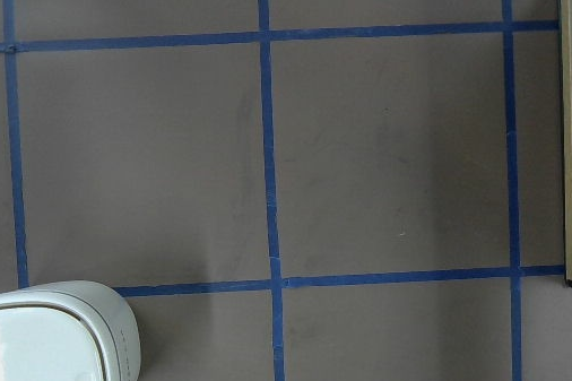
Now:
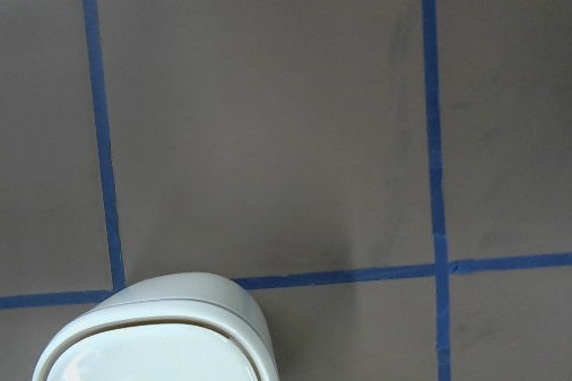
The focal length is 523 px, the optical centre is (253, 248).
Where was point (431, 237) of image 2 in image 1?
[268, 259]
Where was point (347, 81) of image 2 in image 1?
[204, 140]
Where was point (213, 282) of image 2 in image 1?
[91, 286]
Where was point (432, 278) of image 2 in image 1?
[268, 291]
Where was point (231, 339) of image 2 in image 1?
[80, 321]
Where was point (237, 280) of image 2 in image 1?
[116, 289]
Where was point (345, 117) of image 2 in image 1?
[203, 166]
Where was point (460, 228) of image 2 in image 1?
[290, 253]
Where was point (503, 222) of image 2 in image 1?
[322, 249]
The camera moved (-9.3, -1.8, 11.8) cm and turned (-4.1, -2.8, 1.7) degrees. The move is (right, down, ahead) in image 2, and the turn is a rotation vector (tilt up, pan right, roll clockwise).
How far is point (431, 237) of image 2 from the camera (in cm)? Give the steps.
Same point in image 1: (268, 259)
Lens distortion: small
Without the rotation = (268, 259) rotated by (4.1, 2.8, -1.7) degrees = (293, 221)
Parallax in x = 293 - 431 = -138 px
Pixels from centre = 293 - 253 = 40 px
Depth = (focal length * move right - pixels from centre * move ahead) / parallax = (523 * (-9.3) - 40 * 11.8) / (-138) = (-4863.9 - 472) / (-138) = -5335.9 / (-138) = 38.7 cm
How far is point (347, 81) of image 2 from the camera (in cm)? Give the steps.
Same point in image 1: (204, 140)
Lens distortion: small
Without the rotation = (204, 140) rotated by (4.1, 2.8, -1.7) degrees = (225, 102)
Parallax in x = 225 - 347 = -122 px
Pixels from centre = 225 - 253 = -28 px
Depth = (focal length * move right - pixels from centre * move ahead) / parallax = (523 * (-9.3) - (-28) * 11.8) / (-122) = (-4863.9 - (-330.4)) / (-122) = -4533.5 / (-122) = 37.2 cm
